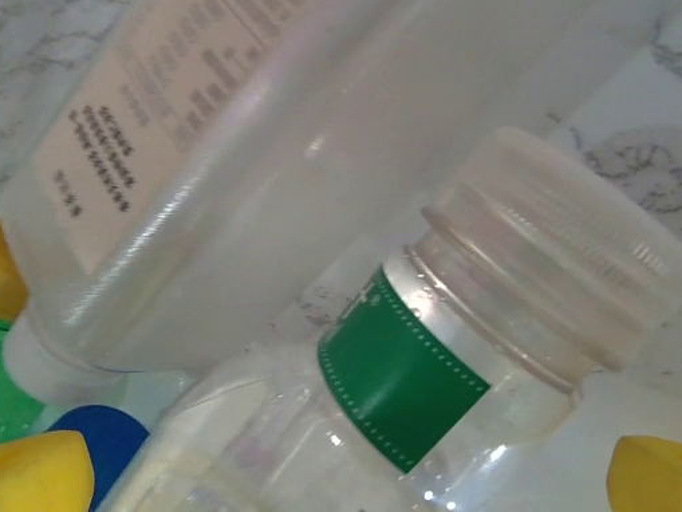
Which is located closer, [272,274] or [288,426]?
[288,426]

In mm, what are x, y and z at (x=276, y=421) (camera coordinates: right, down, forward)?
(-10, 26, 84)

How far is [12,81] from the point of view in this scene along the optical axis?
0.22 metres

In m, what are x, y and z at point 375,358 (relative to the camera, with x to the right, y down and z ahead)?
(0.005, 0.015, 0.078)

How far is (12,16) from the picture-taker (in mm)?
226

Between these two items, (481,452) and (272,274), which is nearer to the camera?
(481,452)

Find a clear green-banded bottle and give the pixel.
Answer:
(401, 382)

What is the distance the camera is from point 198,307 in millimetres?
103

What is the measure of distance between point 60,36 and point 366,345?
19.8 cm

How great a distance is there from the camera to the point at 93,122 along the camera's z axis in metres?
0.10

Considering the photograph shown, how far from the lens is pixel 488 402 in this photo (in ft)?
0.24

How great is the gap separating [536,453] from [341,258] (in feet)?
0.21

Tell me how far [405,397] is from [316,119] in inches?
1.81

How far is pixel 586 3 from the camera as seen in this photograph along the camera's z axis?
0.11m

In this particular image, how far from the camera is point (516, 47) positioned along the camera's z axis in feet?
0.35

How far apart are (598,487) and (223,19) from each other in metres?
0.11

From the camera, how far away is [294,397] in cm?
8.5
